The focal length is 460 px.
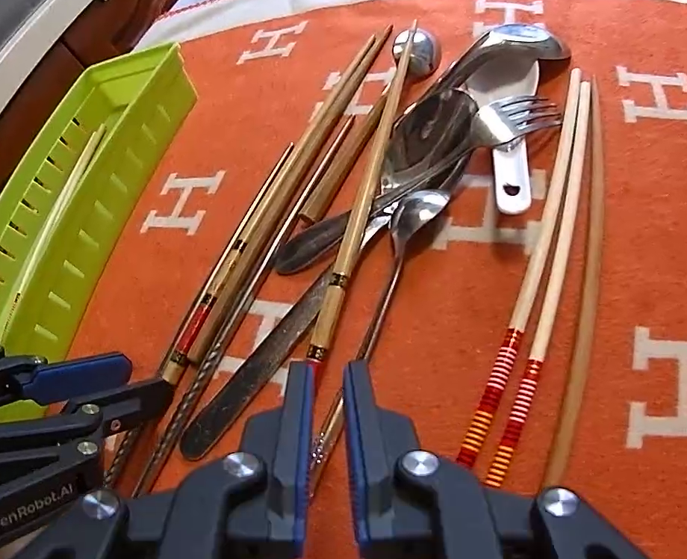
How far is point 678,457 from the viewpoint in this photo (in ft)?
0.391

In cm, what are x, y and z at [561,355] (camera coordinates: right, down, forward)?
(7.9, 2.8, 15.2)

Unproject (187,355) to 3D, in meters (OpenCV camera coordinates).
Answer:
(-0.070, 0.035, 0.197)

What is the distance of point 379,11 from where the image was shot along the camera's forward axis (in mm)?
283

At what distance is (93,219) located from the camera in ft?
0.785

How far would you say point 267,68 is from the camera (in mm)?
290

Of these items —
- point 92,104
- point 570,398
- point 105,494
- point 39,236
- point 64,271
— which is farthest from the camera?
point 92,104

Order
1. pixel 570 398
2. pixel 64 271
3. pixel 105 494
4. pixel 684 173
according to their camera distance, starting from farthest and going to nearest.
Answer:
1. pixel 64 271
2. pixel 684 173
3. pixel 570 398
4. pixel 105 494

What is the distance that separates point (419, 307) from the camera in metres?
0.179

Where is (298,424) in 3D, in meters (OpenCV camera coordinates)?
(-0.009, 0.031, 0.094)

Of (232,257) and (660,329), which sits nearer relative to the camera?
(660,329)

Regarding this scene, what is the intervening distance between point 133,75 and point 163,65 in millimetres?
66

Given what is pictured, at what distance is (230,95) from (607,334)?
0.269m

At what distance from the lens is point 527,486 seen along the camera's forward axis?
0.135m

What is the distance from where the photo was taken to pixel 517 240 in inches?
6.98

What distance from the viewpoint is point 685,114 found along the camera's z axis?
0.172 metres

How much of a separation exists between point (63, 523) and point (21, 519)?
0.062 meters

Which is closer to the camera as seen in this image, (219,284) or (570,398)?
(570,398)

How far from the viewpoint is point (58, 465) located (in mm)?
111

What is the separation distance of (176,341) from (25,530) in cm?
12.0

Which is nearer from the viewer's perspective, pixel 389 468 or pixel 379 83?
pixel 389 468

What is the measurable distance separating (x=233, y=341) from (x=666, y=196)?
204 millimetres

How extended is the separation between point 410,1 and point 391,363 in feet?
0.827
